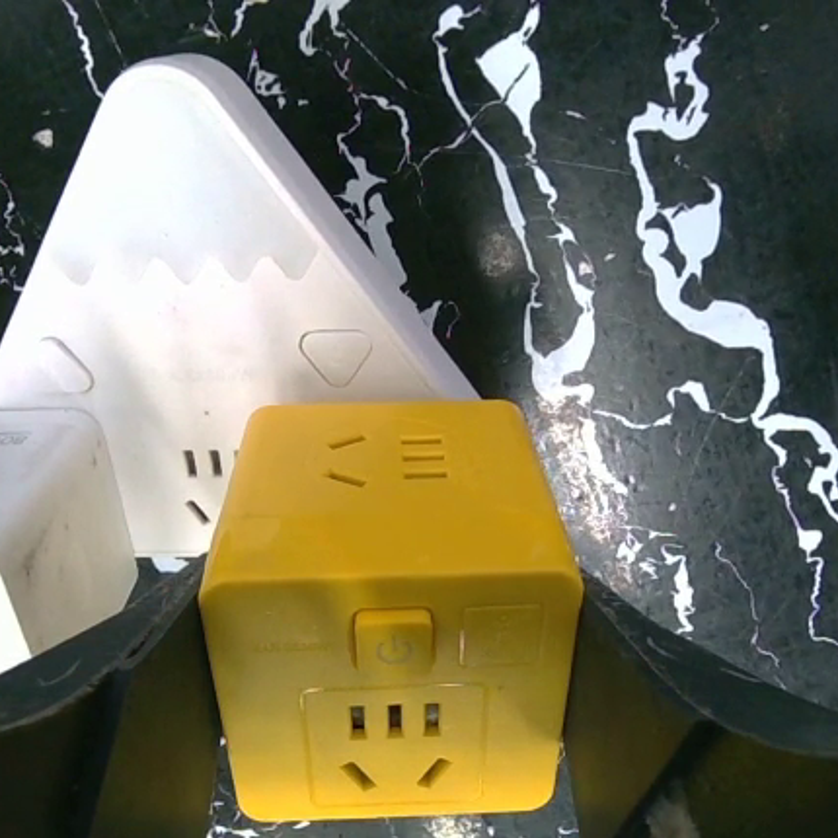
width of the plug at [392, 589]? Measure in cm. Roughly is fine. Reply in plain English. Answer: Edge to edge, the plug at [392, 589] spans 6cm.
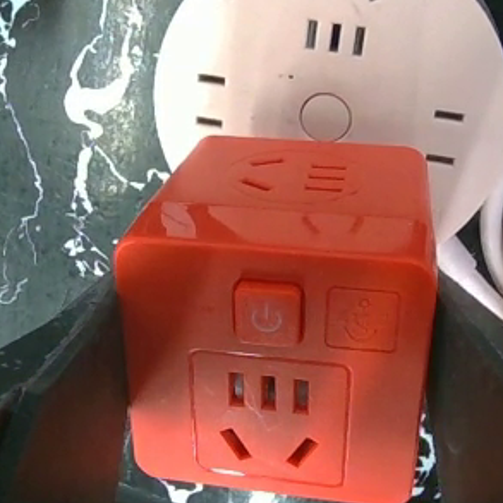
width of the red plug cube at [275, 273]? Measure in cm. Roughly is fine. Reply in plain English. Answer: Edge to edge, the red plug cube at [275, 273] spans 6cm.
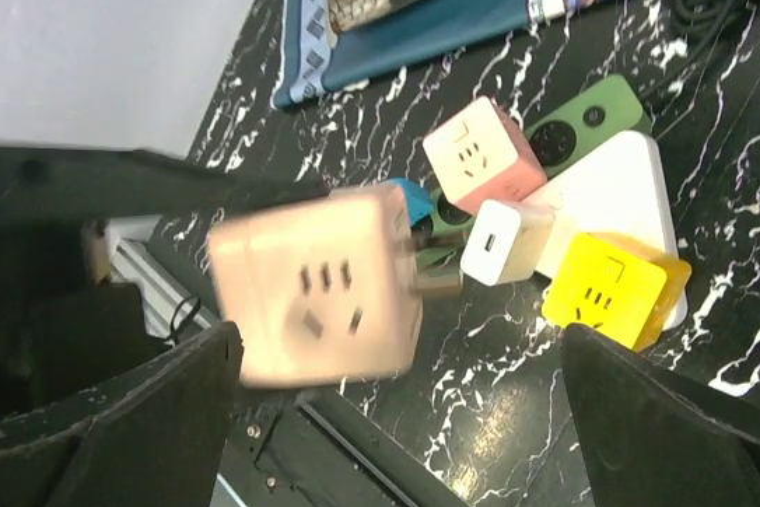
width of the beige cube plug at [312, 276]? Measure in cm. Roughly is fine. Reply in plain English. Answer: Edge to edge, the beige cube plug at [312, 276] spans 6cm.
